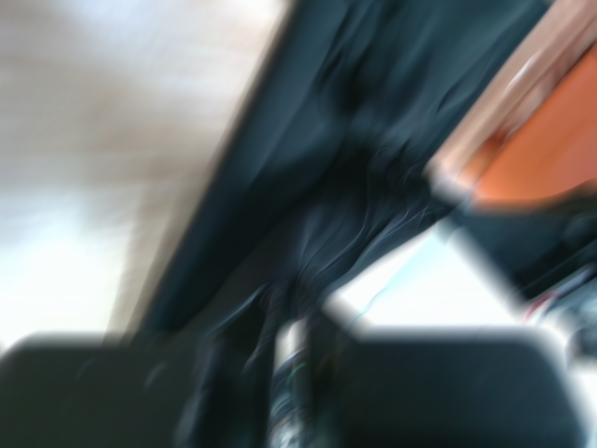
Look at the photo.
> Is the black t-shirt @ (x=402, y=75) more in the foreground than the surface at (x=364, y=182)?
yep
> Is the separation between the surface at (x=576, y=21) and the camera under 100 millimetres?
nope
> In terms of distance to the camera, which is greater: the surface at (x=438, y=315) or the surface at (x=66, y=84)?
surface at (x=438, y=315)
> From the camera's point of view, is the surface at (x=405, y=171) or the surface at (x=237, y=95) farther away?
surface at (x=405, y=171)
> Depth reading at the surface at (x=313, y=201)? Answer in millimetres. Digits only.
172
